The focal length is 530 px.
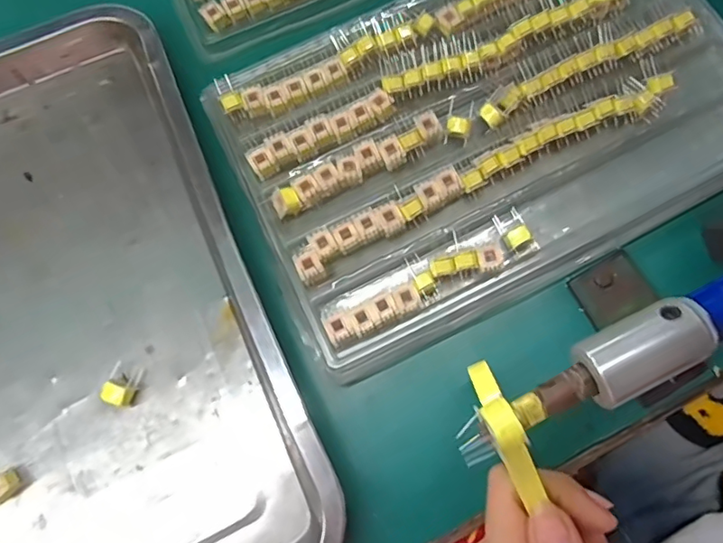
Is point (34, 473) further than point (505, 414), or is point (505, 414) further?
point (34, 473)

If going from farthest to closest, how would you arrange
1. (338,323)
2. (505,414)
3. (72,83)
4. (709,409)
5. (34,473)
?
(709,409)
(72,83)
(34,473)
(338,323)
(505,414)

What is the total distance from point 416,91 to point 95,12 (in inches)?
9.15

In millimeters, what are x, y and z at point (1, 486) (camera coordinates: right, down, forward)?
(-193, 114, 312)

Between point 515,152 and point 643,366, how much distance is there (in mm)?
164

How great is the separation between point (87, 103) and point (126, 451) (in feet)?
0.759

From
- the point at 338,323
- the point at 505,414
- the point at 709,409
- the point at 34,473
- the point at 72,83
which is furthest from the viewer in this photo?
the point at 709,409

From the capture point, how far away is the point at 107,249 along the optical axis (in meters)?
0.349

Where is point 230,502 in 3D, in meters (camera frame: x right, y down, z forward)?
(-0.069, 0.122, 0.300)

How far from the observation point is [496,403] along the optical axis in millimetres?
188

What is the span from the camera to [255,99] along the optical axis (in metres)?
0.332

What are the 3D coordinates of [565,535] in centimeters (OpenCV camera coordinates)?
(7.8, 9.9, 20.4)

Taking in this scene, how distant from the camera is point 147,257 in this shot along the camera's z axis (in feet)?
1.126

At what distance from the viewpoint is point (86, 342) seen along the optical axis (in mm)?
334

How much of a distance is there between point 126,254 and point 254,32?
0.177m

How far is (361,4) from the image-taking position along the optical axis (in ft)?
1.268

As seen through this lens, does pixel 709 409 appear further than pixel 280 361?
Yes

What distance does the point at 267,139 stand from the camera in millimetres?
324

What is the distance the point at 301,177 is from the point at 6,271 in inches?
7.70

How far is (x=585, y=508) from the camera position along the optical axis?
210mm

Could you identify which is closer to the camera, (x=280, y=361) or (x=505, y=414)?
(x=505, y=414)

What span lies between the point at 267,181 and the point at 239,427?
0.145 meters

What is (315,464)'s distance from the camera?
278mm
